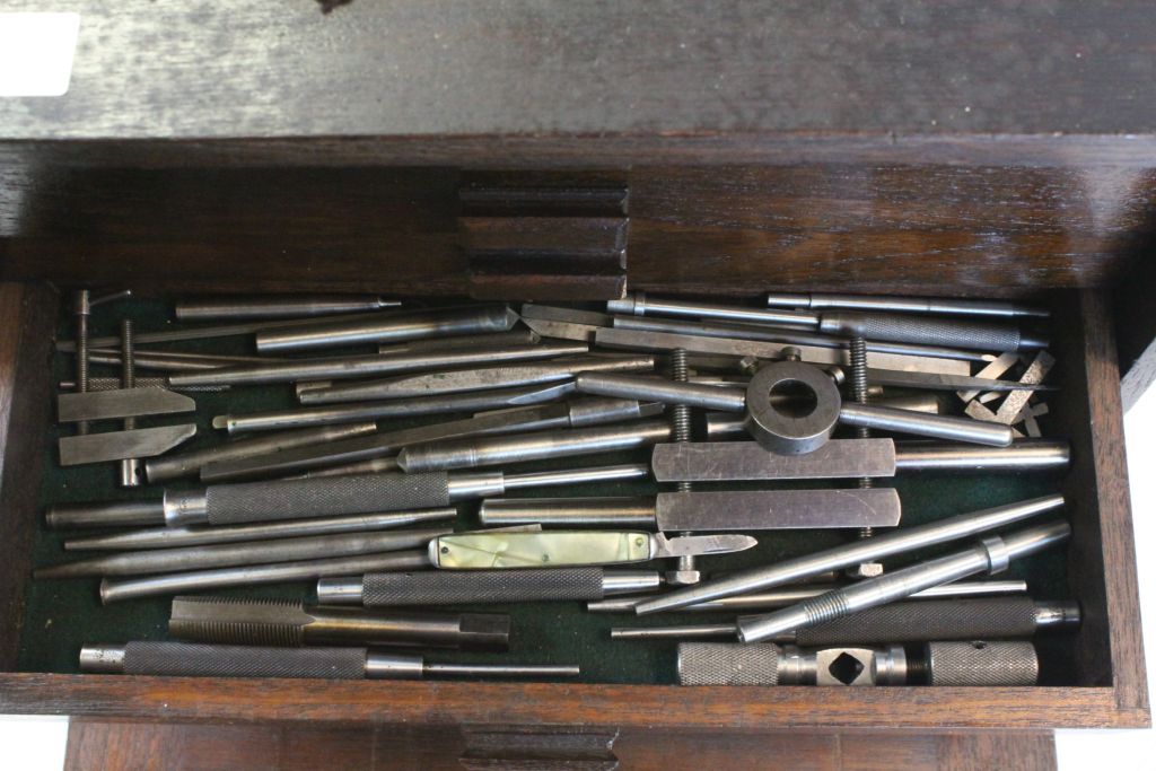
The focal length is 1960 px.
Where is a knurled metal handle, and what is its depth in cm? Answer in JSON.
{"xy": [927, 622], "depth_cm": 60.6}
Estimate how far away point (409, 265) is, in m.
0.622
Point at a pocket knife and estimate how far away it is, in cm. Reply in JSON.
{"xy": [574, 546], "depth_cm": 61.7}
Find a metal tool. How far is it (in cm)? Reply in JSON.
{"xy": [288, 663], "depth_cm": 59.8}
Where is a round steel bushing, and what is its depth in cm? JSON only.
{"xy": [791, 406], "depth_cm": 62.8}
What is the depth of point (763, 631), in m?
0.600
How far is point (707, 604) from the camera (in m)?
0.615
